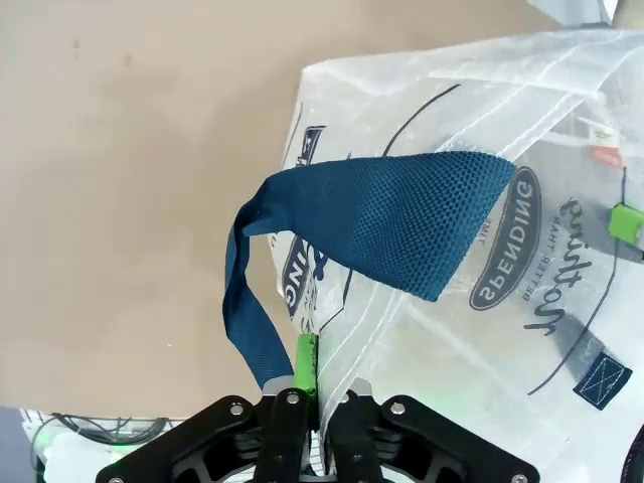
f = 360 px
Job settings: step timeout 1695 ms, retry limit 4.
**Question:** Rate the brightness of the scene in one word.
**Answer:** Bright

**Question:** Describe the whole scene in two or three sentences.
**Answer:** A black gripper with green fingertips is at the bottom of the view, beside a translucent whitish bag with dark printed lettering and blue woven straps. The bag lies on a plain tan surface. Some cables and a pale object show at the lower left edge.

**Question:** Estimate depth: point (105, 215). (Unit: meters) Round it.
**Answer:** ~0.30 meters.

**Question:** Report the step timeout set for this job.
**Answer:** The step timeout is 1695 ms.

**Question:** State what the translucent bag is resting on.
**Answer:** The translucent bag is resting on a tan surface.

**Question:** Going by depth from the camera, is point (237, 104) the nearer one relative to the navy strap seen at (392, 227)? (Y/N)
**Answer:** N.

